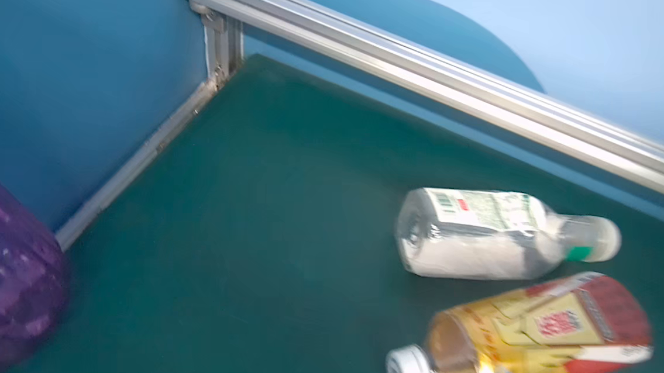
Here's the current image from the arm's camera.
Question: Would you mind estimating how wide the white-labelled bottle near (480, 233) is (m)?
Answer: Approximately 0.070 m

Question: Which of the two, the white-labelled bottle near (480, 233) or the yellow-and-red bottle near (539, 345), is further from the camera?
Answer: The white-labelled bottle

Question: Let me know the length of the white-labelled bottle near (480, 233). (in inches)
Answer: Approximately 8.3 in

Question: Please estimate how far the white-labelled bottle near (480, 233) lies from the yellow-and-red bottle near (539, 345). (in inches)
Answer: Approximately 3.3 in

